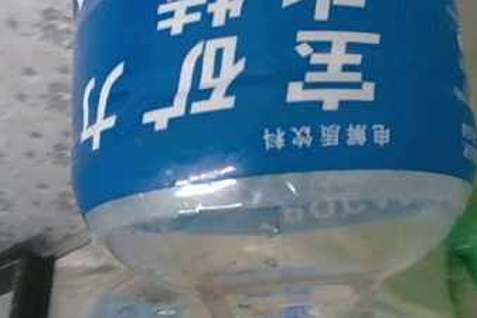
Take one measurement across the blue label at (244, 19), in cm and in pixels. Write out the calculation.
True span ≈ 6.0 cm
Opposite edges: (77, 34), (452, 2)
Span in pixels = √((452 - 77)² + (34 - 2)²) = 376 px
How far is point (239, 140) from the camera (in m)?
0.071
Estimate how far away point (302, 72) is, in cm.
7.3
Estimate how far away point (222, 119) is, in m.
0.071
